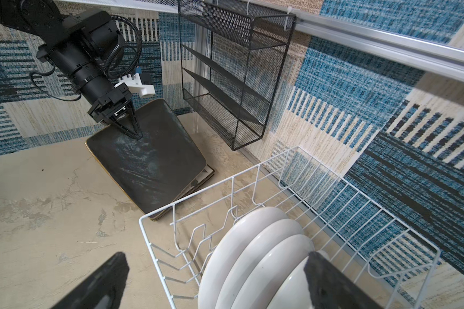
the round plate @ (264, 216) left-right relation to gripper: right
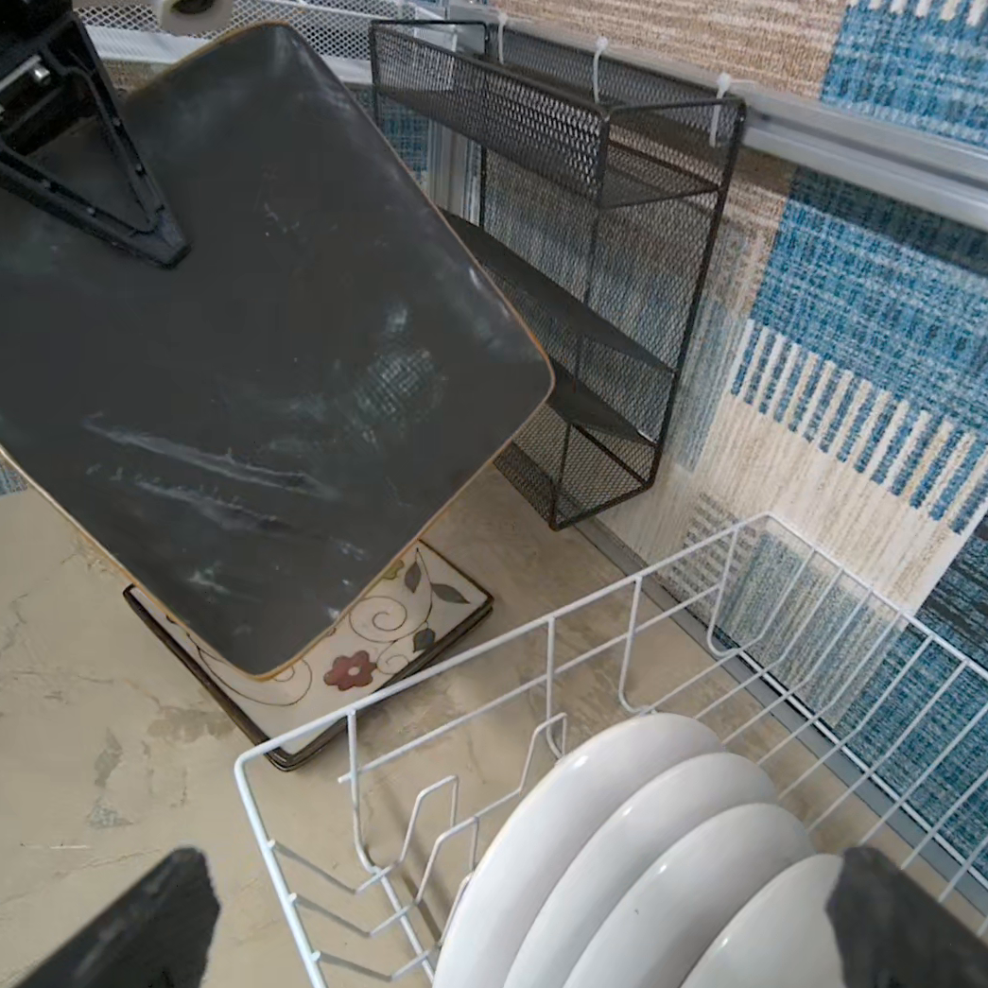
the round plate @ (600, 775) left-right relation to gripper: right
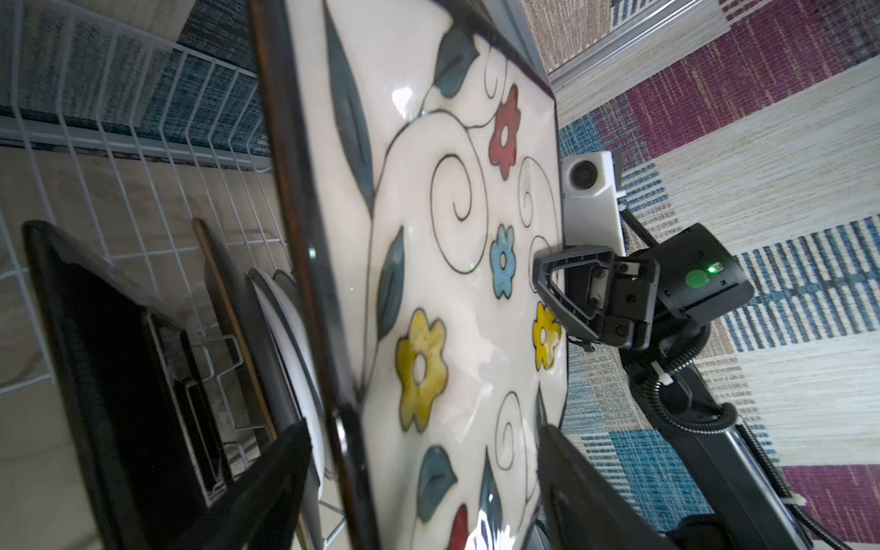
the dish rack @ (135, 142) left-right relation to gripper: left
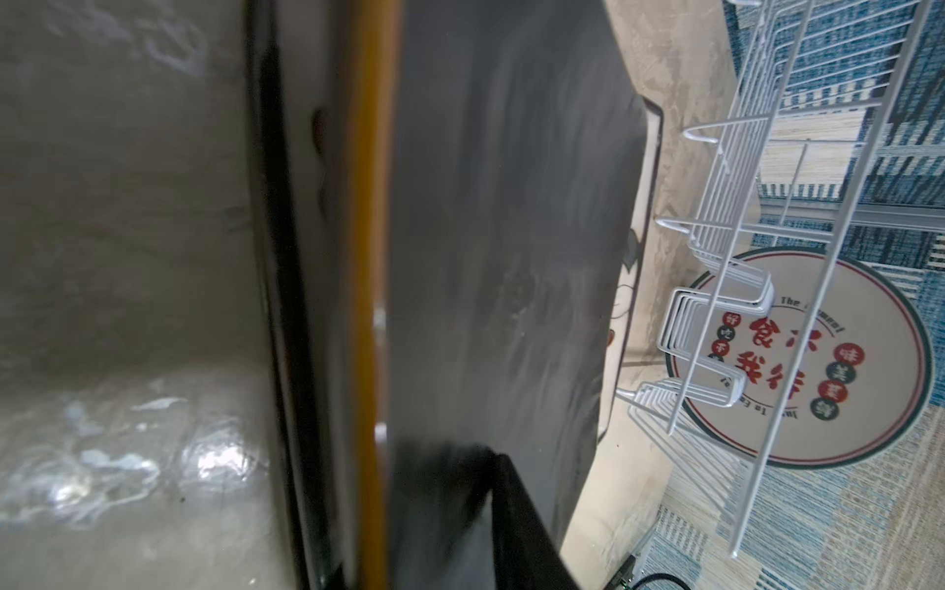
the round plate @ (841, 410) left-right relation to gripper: right
